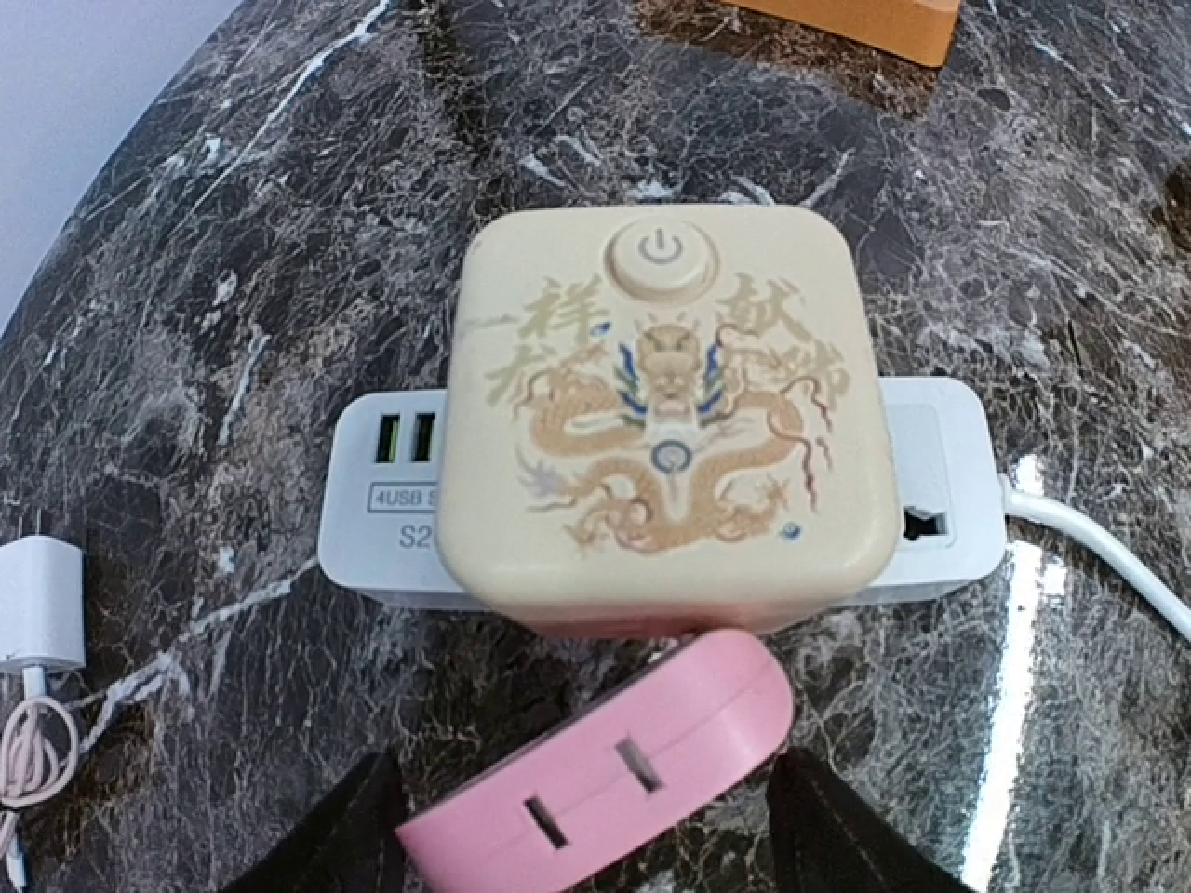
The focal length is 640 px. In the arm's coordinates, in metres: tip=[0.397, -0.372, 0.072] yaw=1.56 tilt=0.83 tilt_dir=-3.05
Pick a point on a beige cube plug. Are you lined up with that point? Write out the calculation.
Beige cube plug: pixel (667, 460)
Going straight down, the gripper lands at: (595, 787)
Error right in the picture: about 0.014 m
Error up in the picture: about 0.040 m
Picture right, in the arm's axes = (cos(yaw), sin(yaw)) = (cos(1.56), sin(1.56)) = (0.011, 1.000)
Picture up, in the arm's axes = (-sin(yaw), cos(yaw)) = (-1.000, 0.011)
Move = error right * picture right + error up * picture up = 0.014 * (0.011, 1.000) + 0.040 * (-1.000, 0.011) = (-0.040, 0.014) m
New position = tip + move = (0.397, -0.372) + (-0.040, 0.014) = (0.357, -0.358) m
Length of the move = sqrt((-0.040)^2 + 0.014^2) = 0.042 m
Lined up (within 0.02 m)? 0.042 >= 0.02, so no
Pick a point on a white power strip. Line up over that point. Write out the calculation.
White power strip: pixel (378, 549)
Going straight down, the gripper lands at: (595, 787)
Error right in the picture: about -0.051 m
Error up in the picture: about 0.047 m
Picture right, in the arm's axes = (cos(yaw), sin(yaw)) = (cos(1.56), sin(1.56)) = (0.011, 1.000)
Picture up, in the arm's axes = (-sin(yaw), cos(yaw)) = (-1.000, 0.011)
Move = error right * picture right + error up * picture up = -0.051 * (0.011, 1.000) + 0.047 * (-1.000, 0.011) = (-0.048, -0.050) m
New position = tip + move = (0.397, -0.372) + (-0.048, -0.050) = (0.349, -0.422) m
Length of the move = sqrt((-0.048)^2 + (-0.050)^2) = 0.069 m
Lined up before moving (within 0.02 m)? 0.069 >= 0.02, so no
